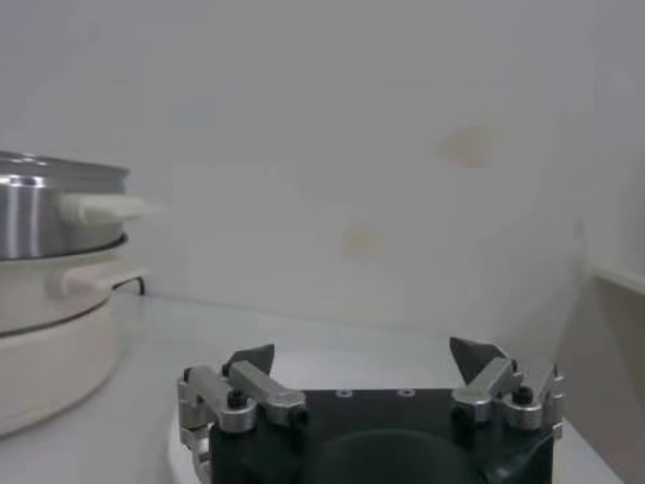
Distance, point (79, 190) to point (498, 312) in meters? Answer: As the crow flies, point (79, 190) to point (498, 312) is 0.640 meters.
I'd like the distance from the camera to point (79, 190). In meters, please. Answer: From the viewpoint of this photo, point (79, 190) is 0.371 meters away.
Is point (498, 312) less than 1.1 meters away from where the picture was taken? Answer: yes
Which one is closer up, point (58, 320) or point (376, 72)? Answer: Of point (58, 320) and point (376, 72), the shallower in depth is point (58, 320).
does point (272, 324) sit further than 0.44 meters away from the lens Answer: yes
Given 1 meter, is point (456, 25) nearer the camera than that? Answer: yes
I want to know how far point (37, 355) is from the camera. In meters, please. Answer: The z-distance from the camera to point (37, 355) is 0.361 meters.
what's the real distance point (376, 72) to point (272, 324)
In meters, please. Answer: A string stretched from point (376, 72) to point (272, 324) would measure 0.432 meters.
